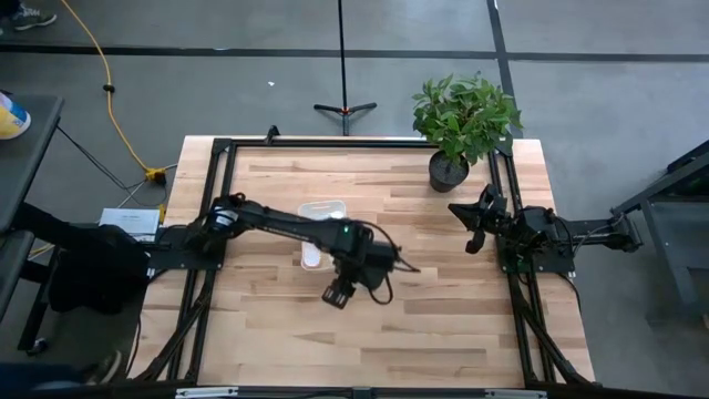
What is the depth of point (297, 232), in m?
0.669
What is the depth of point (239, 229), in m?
0.684
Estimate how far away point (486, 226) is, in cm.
86.8
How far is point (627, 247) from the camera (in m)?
0.905
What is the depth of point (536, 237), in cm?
87.2
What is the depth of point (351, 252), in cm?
67.5
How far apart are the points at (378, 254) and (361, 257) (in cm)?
3.5
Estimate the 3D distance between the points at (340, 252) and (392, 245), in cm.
12.1
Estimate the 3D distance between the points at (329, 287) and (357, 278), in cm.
6.7
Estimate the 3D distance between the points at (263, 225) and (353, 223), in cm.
17.5
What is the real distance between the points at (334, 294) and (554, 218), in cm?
52.1
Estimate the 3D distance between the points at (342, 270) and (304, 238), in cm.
15.2
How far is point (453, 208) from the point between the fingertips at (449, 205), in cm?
1.6
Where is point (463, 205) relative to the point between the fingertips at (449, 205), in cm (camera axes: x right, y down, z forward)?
3.4, 0.0, -0.9
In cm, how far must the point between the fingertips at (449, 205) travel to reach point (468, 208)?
4.7
